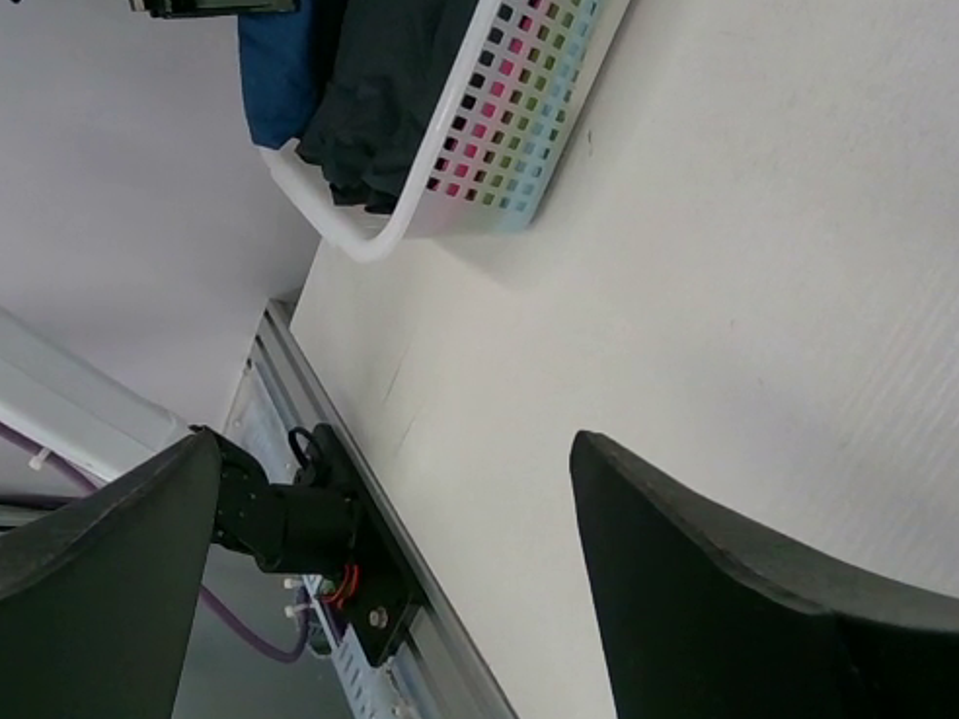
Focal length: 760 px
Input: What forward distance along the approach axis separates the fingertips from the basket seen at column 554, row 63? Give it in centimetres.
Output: 27.1 centimetres
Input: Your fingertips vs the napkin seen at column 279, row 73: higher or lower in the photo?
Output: lower
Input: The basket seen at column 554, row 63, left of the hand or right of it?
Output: right
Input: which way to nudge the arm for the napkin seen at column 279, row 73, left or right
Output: left
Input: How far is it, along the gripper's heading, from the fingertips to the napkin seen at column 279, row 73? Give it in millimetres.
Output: 378 millimetres
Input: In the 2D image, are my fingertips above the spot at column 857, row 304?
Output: no
